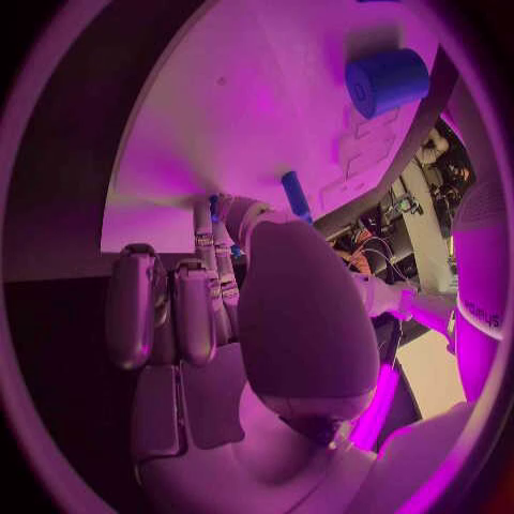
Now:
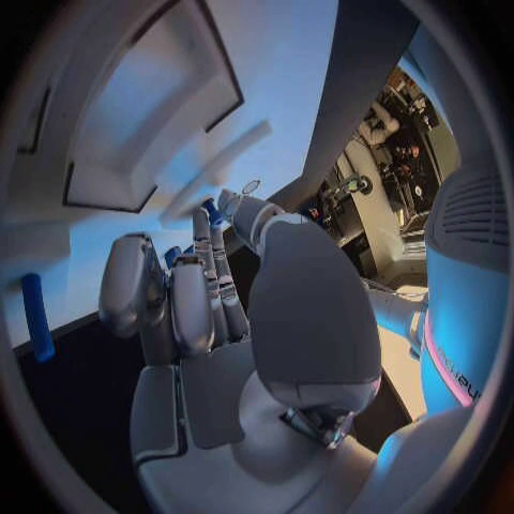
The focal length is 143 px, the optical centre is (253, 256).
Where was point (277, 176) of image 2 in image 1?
[367, 185]
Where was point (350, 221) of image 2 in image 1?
[401, 240]
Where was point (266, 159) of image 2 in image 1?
[370, 174]
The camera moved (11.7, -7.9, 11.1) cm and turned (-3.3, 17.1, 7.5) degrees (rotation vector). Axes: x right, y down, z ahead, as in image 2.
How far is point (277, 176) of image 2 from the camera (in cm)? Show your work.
Match in image 1: (367, 185)
Lens distortion: too large to triangulate
Depth ≈ 17.9 cm
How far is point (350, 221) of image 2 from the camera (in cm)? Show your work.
Match in image 1: (401, 240)
Lens distortion: too large to triangulate
Depth ≈ 120.3 cm
